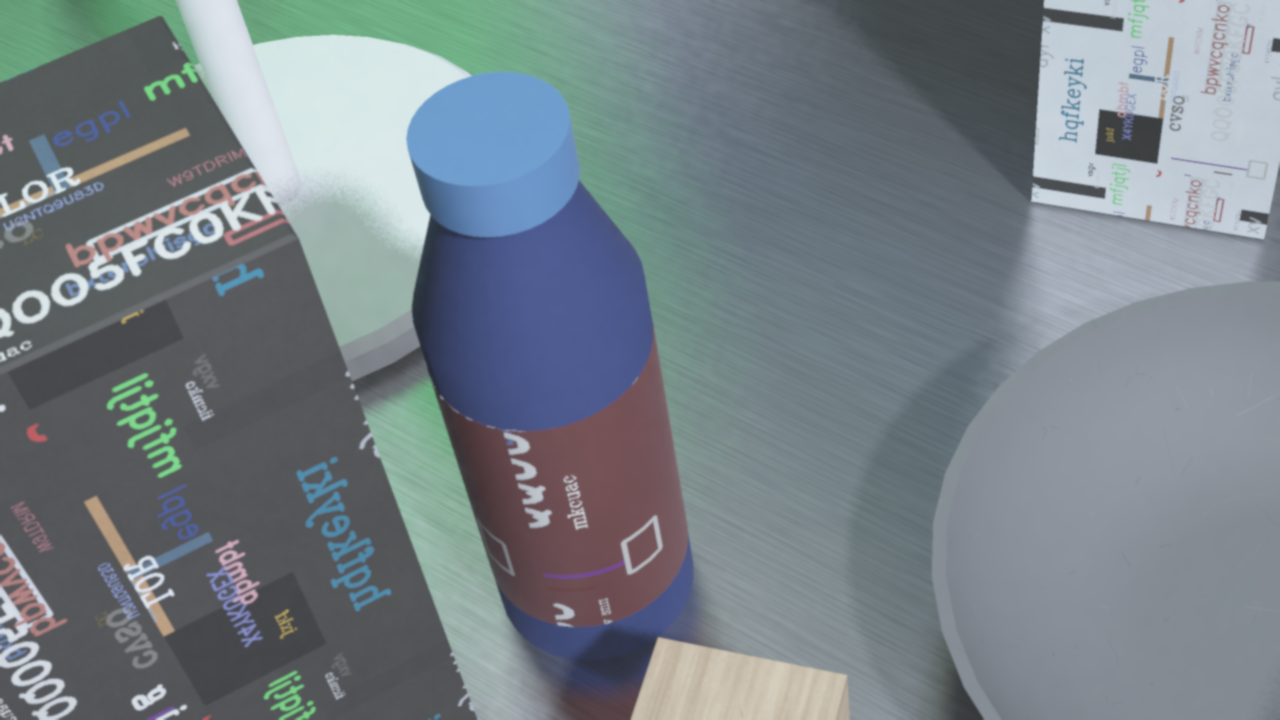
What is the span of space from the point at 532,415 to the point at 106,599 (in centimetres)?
8.7

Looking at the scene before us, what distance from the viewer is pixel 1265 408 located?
0.440m

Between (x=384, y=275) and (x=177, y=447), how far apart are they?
19.4cm

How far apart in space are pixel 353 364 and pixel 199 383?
0.185m

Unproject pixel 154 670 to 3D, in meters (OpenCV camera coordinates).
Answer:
(-0.090, 0.058, 0.345)

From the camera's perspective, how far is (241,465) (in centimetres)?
32.0

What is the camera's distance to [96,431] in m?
0.298

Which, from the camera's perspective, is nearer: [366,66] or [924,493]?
[924,493]

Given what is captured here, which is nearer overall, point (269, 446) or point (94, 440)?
point (94, 440)

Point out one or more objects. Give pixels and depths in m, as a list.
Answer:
- bottle [546, 372]: 0.353 m

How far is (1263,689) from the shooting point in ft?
1.321

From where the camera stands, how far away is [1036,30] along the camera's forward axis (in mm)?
554

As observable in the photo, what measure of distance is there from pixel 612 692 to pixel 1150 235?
19.4 centimetres

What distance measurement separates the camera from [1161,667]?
409 millimetres

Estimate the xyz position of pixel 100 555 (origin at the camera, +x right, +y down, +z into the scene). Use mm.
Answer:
(-92, 34, 318)

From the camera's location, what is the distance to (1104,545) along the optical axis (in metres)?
0.429

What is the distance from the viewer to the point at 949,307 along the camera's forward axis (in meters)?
0.488

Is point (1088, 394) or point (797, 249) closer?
point (1088, 394)
